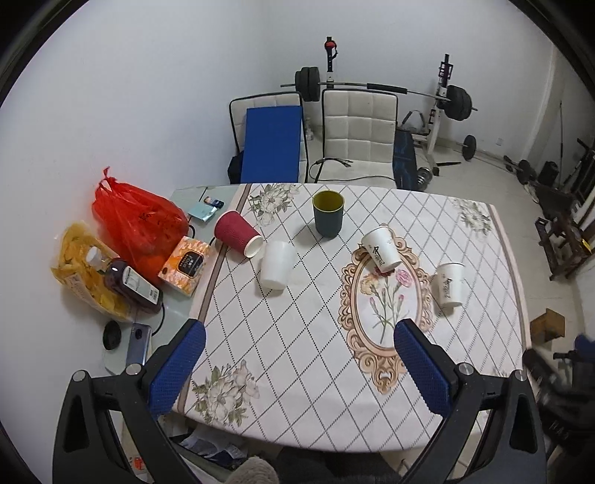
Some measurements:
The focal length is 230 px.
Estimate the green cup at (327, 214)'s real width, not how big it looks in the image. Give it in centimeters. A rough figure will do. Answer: Around 7 centimeters.
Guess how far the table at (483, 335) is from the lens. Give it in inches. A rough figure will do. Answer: Around 15 inches.
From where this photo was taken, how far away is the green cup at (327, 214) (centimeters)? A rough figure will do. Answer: Around 49 centimeters.
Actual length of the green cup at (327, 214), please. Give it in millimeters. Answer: Around 121 millimeters.
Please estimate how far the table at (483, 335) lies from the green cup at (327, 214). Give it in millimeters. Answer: Around 484 millimeters.
